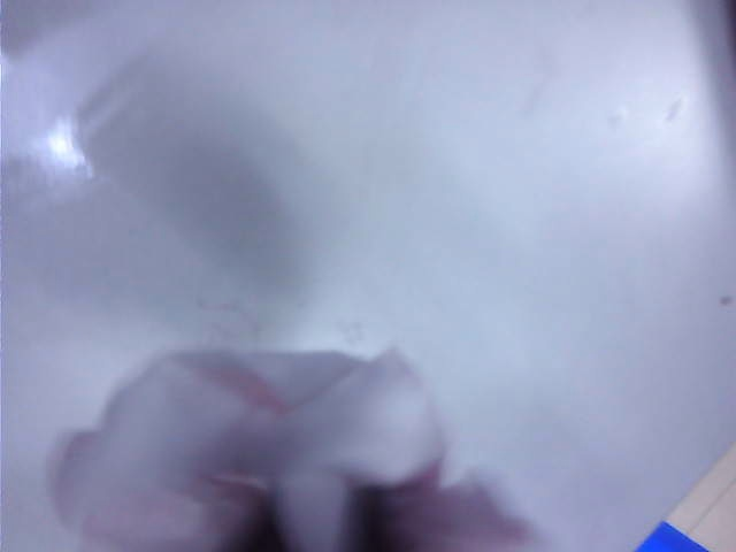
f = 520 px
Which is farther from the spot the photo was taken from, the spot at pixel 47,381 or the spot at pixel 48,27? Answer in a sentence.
Checking the spot at pixel 47,381 against the spot at pixel 48,27, the farther from the camera turns out to be the spot at pixel 47,381.

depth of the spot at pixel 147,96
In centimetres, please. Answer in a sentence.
From where the picture was taken, the spot at pixel 147,96 is about 12.0 cm away.

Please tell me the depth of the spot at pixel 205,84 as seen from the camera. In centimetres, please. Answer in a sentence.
The distance between the lens and the spot at pixel 205,84 is 12.3 cm.

